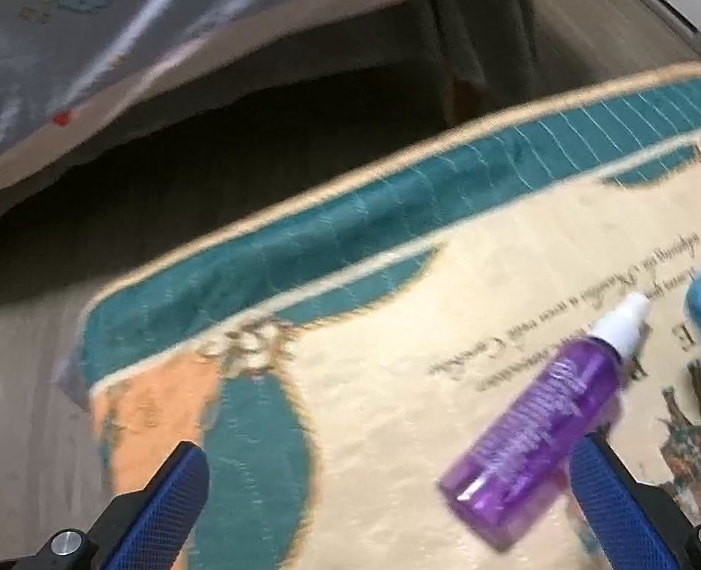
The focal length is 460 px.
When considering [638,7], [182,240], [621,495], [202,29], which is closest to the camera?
[621,495]

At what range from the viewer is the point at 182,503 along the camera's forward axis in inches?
3.64

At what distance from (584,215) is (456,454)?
0.146 metres

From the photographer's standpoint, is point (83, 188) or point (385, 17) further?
point (83, 188)

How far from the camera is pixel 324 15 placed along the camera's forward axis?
36.7cm

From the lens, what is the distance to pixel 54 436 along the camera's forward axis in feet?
1.591

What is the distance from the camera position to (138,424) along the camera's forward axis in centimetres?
21.3

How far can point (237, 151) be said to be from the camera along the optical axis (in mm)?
669

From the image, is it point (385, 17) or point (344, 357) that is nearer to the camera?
point (344, 357)

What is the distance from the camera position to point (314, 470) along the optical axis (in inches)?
7.35

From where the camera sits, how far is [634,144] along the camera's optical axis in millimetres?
245

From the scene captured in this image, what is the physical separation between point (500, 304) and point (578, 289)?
0.041 metres

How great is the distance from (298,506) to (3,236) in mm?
891

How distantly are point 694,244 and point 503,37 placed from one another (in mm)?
338

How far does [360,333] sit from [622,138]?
210 mm

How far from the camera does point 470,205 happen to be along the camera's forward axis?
243mm

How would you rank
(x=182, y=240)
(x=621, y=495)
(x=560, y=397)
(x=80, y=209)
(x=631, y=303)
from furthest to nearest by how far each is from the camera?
(x=80, y=209) > (x=182, y=240) > (x=631, y=303) > (x=560, y=397) > (x=621, y=495)

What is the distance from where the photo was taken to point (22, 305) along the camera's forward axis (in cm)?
61.6

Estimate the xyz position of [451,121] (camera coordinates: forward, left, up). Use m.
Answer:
(0.591, -0.134, 0.225)

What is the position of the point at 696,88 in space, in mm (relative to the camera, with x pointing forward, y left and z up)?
(262, -266, 163)

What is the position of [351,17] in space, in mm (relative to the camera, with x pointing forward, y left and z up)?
(404, 4, 267)

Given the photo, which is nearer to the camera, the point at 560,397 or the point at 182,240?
the point at 560,397

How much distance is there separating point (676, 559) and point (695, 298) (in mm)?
116
